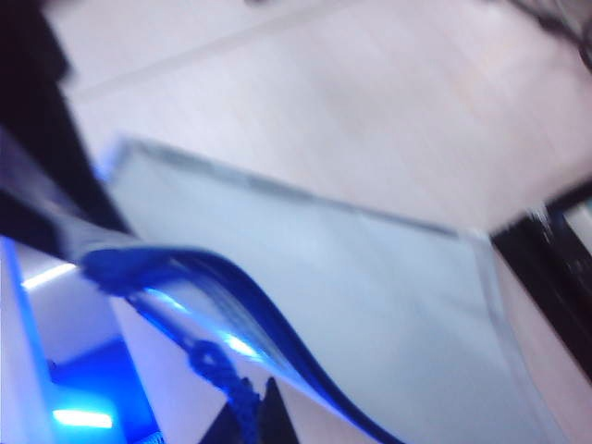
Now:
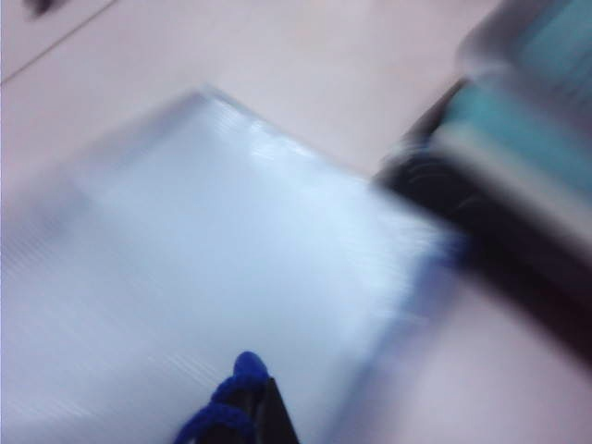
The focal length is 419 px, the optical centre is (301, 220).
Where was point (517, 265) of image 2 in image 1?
[569, 305]
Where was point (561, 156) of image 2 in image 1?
out of view
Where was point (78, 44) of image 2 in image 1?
[241, 27]
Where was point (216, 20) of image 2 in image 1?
[362, 44]
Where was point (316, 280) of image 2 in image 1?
[410, 276]
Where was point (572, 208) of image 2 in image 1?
out of view
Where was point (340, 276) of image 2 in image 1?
[429, 278]
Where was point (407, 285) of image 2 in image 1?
[478, 298]
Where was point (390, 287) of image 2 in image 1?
[466, 296]
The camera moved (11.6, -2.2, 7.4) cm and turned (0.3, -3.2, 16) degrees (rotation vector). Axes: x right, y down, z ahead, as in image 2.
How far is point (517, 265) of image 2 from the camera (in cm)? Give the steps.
Same point in image 1: (569, 305)
Lens distortion: small
Corrected for the turn = (569, 305) rotated by (-0.3, 3.2, -16) degrees = (617, 227)
Parallax in x = 617 - 517 = 100 px
Pixels from centre = 617 - 301 = 316 px
Depth = (focal length × move right - pixels from centre × move ahead) / parallax = (419 × 11.6 - 316 × 7.4) / 100 = (4860.4 - 2338.4) / 100 = 2522 / 100 = 25.2 cm
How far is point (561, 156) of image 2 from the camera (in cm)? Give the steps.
Same point in image 1: out of view, so can't triangulate
Estimated depth ≈ 21.4 cm
